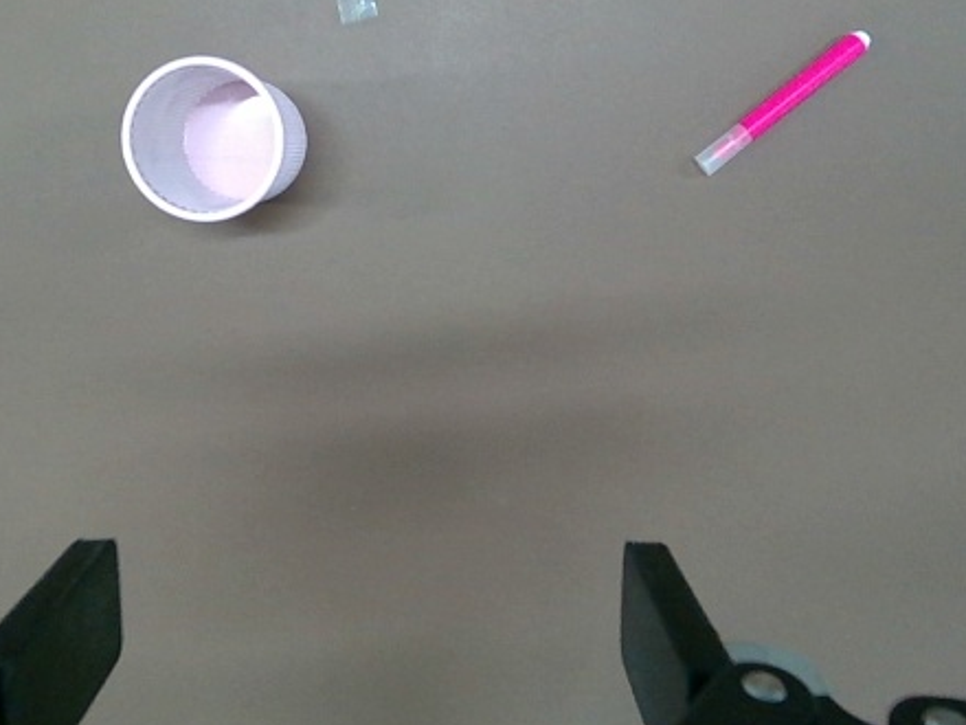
For the fingertips to be even with the cup, the arm must advance sixteen inches.
In the tool frame, the up-or-down offset from the tool line to the cup is four inches up.
